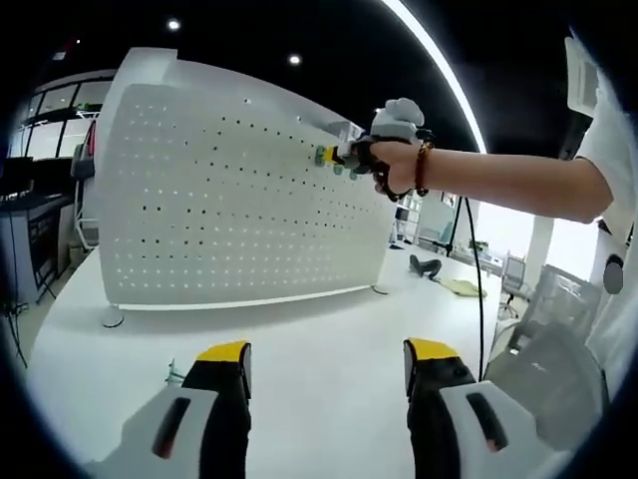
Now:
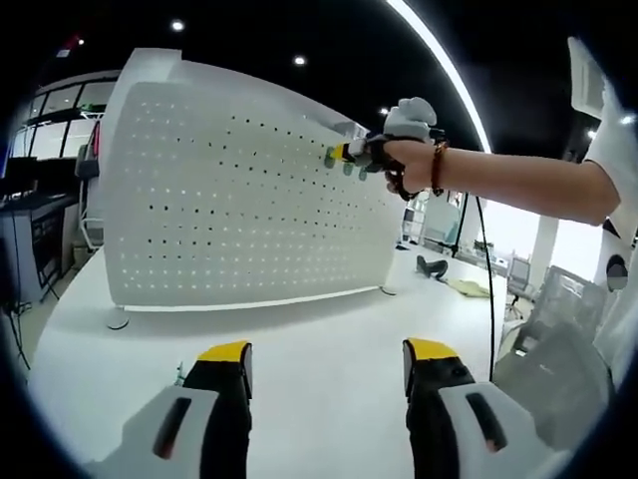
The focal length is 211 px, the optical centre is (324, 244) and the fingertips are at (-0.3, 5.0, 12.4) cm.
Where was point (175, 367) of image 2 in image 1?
[166, 363]
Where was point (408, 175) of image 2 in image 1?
[393, 175]
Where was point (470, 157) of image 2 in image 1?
[457, 157]
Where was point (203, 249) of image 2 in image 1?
[195, 249]
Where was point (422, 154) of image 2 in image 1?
[406, 155]
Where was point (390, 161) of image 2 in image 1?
[376, 162]
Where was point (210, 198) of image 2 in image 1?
[202, 198]
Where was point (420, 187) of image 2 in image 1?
[405, 187]
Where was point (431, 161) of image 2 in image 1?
[414, 161]
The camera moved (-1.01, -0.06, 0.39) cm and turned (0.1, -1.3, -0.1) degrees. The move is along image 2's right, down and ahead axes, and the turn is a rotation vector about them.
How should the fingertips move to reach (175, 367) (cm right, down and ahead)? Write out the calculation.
Match in image 1: (166, 363)
Lens distortion: too large to triangulate
Depth by eye ≈ 18.4 cm
Right of the camera ≈ -19.0 cm
Down from the camera ≈ 15.6 cm
From the fingertips = (right, down, depth) − fingertips = (-19.0, 15.6, 18.4) − (-0.3, 5.0, 12.4) = (-18.7, 10.6, 6.0) cm
Between the fingers? no
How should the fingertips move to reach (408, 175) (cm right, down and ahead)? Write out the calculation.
Match in image 1: (393, 175)
Lens distortion: small
With the camera's turn undone = (393, 175) rotated by (-0.1, 1.3, 0.1) degrees = (398, 175)
Disparity in x = 398 − 408 = -10 px
Pixels from centre = 398 − 324 = 74 px
Depth = (focal length × move right − pixels from centre × move ahead) / disparity = (211 × (-1.01) − 74 × 0.39) / (-10) = (-213.11 − 28.86) / (-10) = -241.97 / (-10) = 24.2 cm
Right of the camera ≈ 10.6 cm
Down from the camera ≈ -8.8 cm
From the fingertips = (right, down, depth) − fingertips = (10.6, -8.8, 24.2) − (-0.3, 5.0, 12.4) = (10.9, -13.8, 11.8) cm
Between the fingers? no
